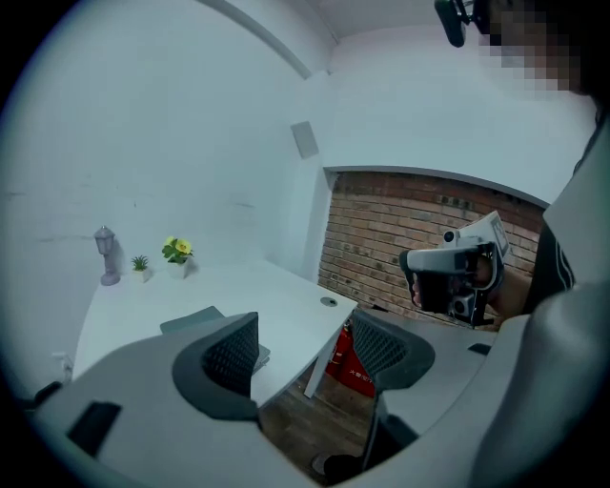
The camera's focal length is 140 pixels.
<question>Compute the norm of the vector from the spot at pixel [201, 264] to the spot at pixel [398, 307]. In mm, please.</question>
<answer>Looks like 1102 mm.</answer>
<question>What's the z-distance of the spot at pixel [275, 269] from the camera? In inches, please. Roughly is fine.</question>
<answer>The spot at pixel [275, 269] sits about 29 in away.</answer>
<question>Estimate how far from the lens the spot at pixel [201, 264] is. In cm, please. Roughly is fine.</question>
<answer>57 cm or so.</answer>
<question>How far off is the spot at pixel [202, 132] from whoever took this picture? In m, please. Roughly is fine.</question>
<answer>Roughly 0.43 m from the viewpoint.</answer>
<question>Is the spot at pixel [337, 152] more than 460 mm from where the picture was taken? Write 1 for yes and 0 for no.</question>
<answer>1</answer>
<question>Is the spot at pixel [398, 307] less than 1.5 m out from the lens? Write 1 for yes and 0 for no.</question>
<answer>1</answer>
